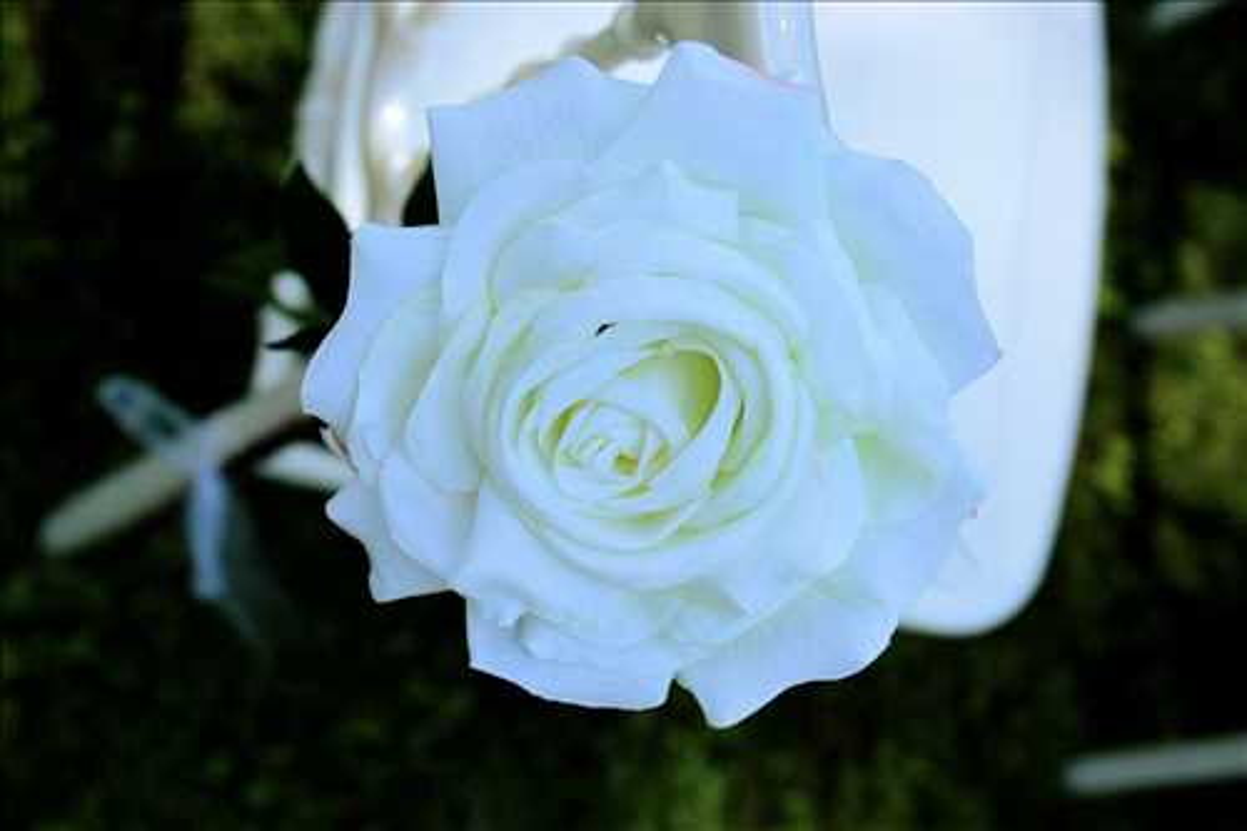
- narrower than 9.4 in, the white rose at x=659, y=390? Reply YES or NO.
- YES.
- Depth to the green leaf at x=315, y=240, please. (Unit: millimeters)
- Depth: 436 mm.
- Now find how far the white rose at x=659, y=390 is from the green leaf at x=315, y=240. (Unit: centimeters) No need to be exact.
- Just about 15 cm.
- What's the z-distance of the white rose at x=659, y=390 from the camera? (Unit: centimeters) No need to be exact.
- Maybe 31 cm.
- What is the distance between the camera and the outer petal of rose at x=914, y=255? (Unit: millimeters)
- Estimated at 314 mm.
